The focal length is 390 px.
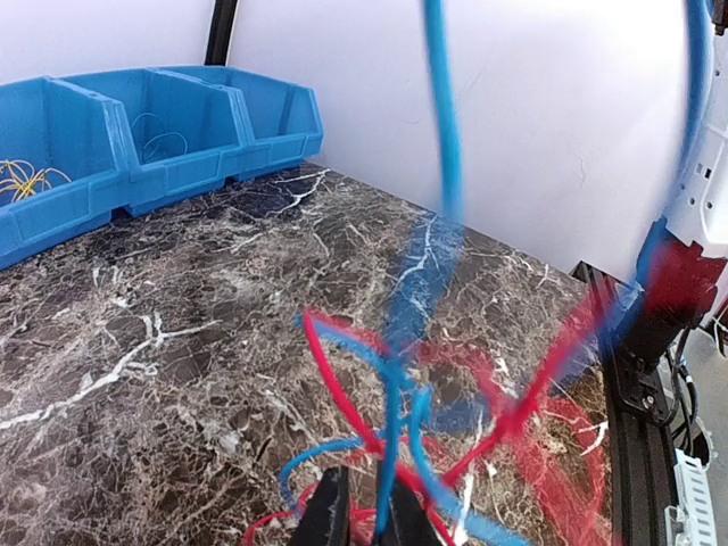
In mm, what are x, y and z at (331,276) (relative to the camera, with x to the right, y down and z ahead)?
(-20, 2, 341)

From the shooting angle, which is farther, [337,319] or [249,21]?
[249,21]

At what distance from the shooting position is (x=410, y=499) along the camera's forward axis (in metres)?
0.072

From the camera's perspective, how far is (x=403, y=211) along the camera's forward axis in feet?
1.650

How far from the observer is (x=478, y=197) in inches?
22.47

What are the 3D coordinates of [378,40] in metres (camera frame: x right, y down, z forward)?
(0.036, -0.361, 0.527)

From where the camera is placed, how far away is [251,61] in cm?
62.7

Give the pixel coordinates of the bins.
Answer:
(138, 137)

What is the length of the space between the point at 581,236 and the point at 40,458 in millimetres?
658

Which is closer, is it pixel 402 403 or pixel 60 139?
pixel 402 403

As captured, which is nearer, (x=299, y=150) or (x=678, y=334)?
(x=678, y=334)

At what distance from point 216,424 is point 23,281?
0.665 ft

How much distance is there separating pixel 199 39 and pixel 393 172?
1.433 feet

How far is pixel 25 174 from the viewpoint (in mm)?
328

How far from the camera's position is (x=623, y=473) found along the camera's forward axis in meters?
0.220

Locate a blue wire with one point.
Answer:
(160,141)

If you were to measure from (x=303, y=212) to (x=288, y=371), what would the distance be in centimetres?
23.1

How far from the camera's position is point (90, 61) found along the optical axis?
0.412 meters

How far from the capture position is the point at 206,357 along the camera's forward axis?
9.18 inches
